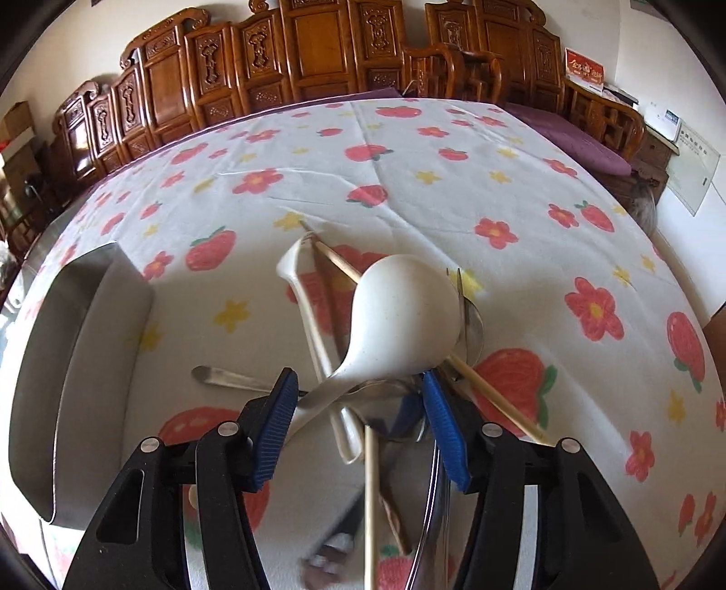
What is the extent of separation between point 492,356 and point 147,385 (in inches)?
8.43

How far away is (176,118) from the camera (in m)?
0.836

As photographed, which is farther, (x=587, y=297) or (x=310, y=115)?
(x=310, y=115)

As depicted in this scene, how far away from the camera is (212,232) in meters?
0.222

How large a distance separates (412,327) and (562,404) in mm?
103

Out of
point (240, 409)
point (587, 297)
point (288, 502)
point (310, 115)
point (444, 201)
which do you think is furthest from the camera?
point (310, 115)

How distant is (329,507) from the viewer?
10.2cm

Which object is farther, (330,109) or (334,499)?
(330,109)

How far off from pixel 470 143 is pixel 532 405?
0.321 meters

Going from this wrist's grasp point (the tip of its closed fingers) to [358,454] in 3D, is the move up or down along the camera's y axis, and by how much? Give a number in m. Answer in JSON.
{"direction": "down", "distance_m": 0.032}

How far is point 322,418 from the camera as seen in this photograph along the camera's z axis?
12.7cm

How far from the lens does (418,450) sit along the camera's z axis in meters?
0.115

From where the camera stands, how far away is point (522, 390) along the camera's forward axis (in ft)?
0.413

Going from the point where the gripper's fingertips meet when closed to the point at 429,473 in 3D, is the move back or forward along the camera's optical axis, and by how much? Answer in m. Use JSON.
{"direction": "back", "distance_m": 0.021}

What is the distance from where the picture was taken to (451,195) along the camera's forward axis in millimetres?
226

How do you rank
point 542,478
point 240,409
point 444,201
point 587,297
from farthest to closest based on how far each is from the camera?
1. point 444,201
2. point 587,297
3. point 240,409
4. point 542,478

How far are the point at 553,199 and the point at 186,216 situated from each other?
38.8 cm

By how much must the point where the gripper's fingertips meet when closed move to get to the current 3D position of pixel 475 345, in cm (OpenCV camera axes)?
(6.1, -1.5, 1.4)

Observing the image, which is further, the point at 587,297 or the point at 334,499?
the point at 587,297

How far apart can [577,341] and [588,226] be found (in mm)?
148

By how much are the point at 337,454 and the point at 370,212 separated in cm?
17.6

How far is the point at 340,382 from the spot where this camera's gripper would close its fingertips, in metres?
0.017

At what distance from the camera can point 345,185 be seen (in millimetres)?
243

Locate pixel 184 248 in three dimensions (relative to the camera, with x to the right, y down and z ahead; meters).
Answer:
(-0.161, -0.053, 0.214)

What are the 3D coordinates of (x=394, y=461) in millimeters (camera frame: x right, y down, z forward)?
(15, 70, 112)

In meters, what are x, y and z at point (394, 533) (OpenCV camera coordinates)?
(0.014, 0.099, 0.091)

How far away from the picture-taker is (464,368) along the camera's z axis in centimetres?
13.2
